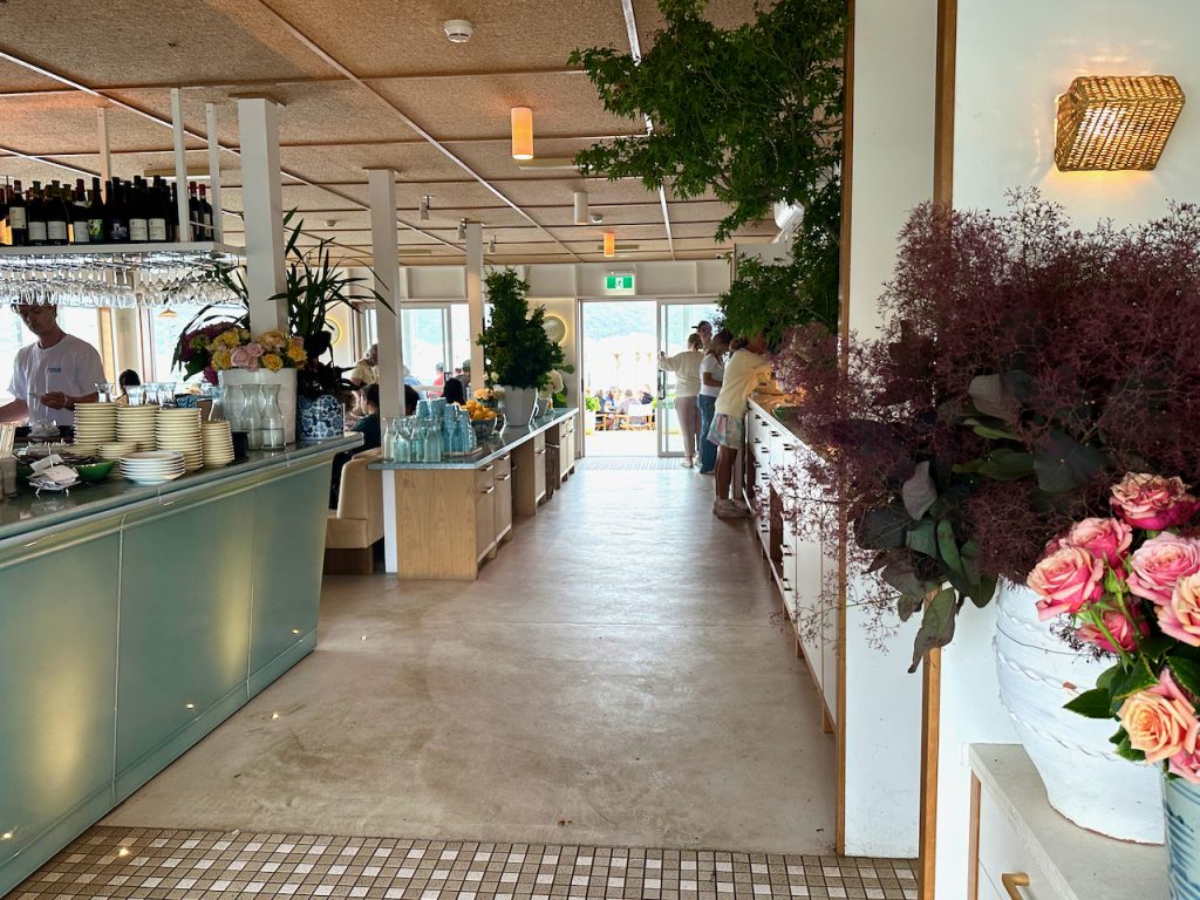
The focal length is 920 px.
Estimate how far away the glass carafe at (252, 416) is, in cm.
434.0
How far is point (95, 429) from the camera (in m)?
3.594
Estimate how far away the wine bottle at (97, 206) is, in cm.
451.6
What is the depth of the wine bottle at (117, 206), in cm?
452.3
